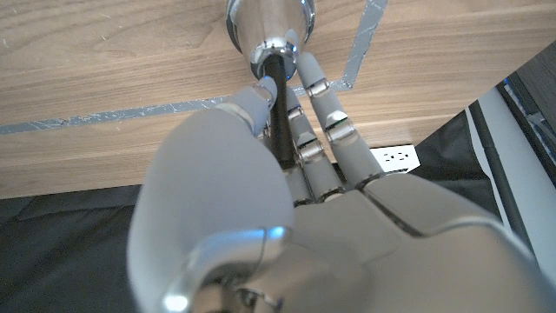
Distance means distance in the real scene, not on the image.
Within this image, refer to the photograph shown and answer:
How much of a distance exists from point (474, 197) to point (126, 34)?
0.65 metres

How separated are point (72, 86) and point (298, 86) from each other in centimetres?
25.4

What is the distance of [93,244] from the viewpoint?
1.570ft

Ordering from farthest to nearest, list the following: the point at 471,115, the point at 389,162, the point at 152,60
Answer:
the point at 471,115, the point at 389,162, the point at 152,60

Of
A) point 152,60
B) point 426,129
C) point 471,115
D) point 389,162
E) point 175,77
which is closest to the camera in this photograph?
point 152,60

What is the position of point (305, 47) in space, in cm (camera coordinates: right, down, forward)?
(3.2, -10.6, 19.4)

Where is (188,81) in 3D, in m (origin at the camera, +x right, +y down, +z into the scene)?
(-0.096, -0.084, 0.219)

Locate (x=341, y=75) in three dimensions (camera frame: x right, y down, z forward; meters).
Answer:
(0.081, -0.095, 0.231)

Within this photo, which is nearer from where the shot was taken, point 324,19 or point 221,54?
point 324,19

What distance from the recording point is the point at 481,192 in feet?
1.41

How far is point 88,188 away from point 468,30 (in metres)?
0.77

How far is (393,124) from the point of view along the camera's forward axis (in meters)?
0.35

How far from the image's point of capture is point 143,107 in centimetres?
25.1

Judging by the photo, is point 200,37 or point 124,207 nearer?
point 200,37

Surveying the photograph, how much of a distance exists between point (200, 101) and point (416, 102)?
12.38 inches

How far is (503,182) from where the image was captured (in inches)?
16.06

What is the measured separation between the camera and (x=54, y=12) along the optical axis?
0.487 feet

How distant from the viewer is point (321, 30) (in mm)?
181

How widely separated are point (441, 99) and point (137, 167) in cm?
56.9

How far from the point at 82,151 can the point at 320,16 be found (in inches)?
16.67

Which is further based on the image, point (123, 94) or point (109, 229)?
point (109, 229)

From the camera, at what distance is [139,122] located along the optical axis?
0.914ft

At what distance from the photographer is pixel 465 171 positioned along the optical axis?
452 mm
